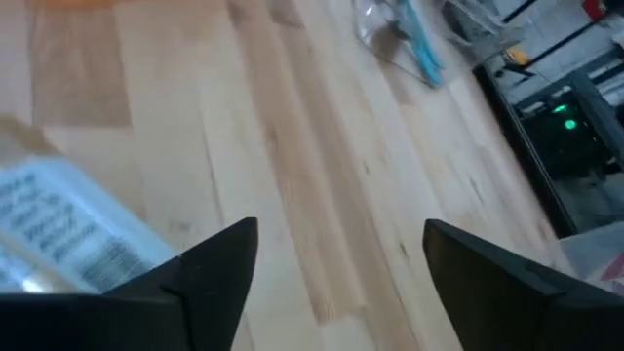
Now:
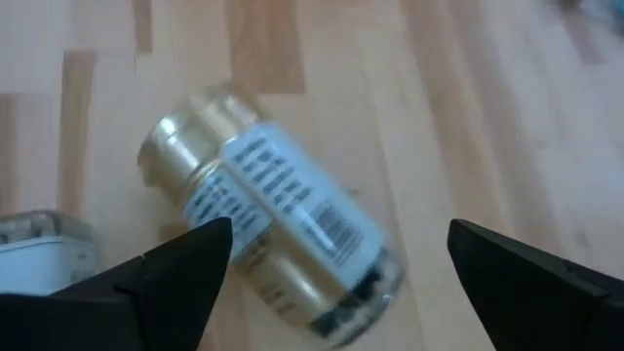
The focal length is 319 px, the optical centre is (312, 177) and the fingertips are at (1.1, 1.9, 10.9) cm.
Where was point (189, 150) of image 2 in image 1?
out of view
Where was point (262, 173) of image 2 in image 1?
[25, 214]
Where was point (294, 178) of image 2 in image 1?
[71, 217]
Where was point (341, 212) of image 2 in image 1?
[132, 249]
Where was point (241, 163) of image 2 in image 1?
out of view
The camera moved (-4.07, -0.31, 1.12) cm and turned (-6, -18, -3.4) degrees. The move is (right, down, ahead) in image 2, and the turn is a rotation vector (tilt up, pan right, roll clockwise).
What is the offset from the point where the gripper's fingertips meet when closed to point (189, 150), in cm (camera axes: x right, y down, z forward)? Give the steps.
In image 1: out of view, so can't triangulate
Depth by eye: about 12.0 cm
Right of the camera = (x - centre x) * depth / focal length = (189 - 312) * 12.0 / 319 = -4.6 cm
Down from the camera = (y - centre y) * depth / focal length = (150 - 177) * 12.0 / 319 = -1.0 cm
From the fingertips = (right, down, depth) - fingertips = (-4.6, -1.0, 12.0) - (1.1, 1.9, 10.9) = (-5.7, -2.9, 1.1) cm
If I closed now, would that point be between the fingertips? no
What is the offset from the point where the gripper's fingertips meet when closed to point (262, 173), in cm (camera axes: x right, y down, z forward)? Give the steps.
In image 1: (25, 214)
Lens distortion: small
Without the rotation = (25, 214) rotated by (6, 18, 3.4) degrees = (170, 165)
Shift in x = 170 - 262 = -92 px
Pixels from centre = 170 - 312 = -142 px
Depth = (focal length * move right - pixels from centre * move ahead) / shift = (319 * (-4.07) - (-142) * 1.12) / (-92) = (-1298.33 - (-159.04)) / (-92) = -1139.29 / (-92) = 12.4 cm
Right of the camera = (x - centre x) * depth / focal length = (262 - 312) * 12.4 / 319 = -1.9 cm
Down from the camera = (y - centre y) * depth / focal length = (173 - 177) * 12.4 / 319 = -0.2 cm
From the fingertips = (right, down, depth) - fingertips = (-1.9, -0.2, 12.4) - (1.1, 1.9, 10.9) = (-3.0, -2.1, 1.5) cm
If I closed now, would that point be between the fingertips? no
